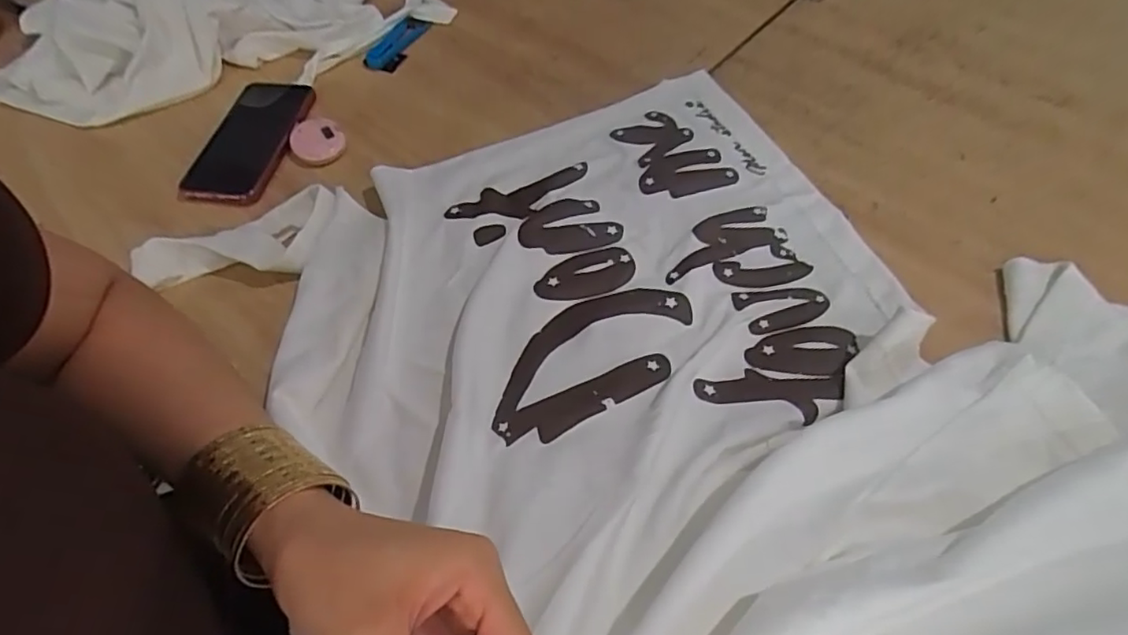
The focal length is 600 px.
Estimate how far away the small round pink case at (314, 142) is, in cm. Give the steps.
Opposite edges: (289, 142), (346, 142)
True size ≈ 5.7 cm
Apparent size = 346 − 289 = 57 px
Depth = focal length × true size / apparent size = 600 × 5.7 / 57 = 60.0 cm
